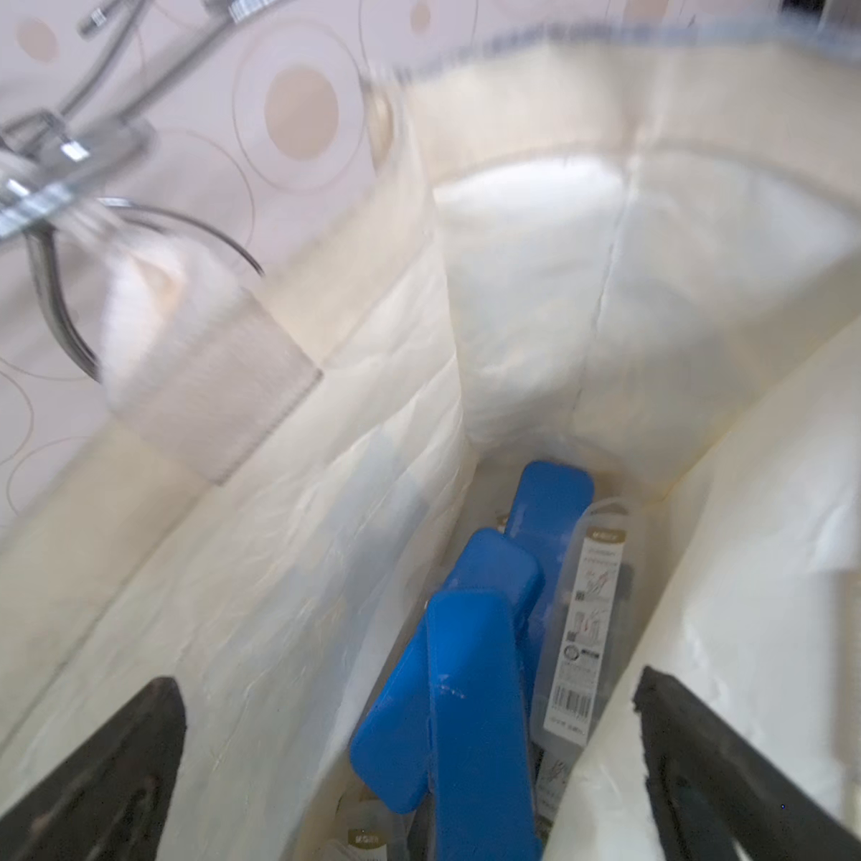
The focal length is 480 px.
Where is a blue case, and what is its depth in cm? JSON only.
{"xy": [480, 748], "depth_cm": 25.2}
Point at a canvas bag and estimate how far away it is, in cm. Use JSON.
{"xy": [724, 264], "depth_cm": 14.3}
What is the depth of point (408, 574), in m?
0.307
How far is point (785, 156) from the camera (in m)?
0.115
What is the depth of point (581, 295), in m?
0.185
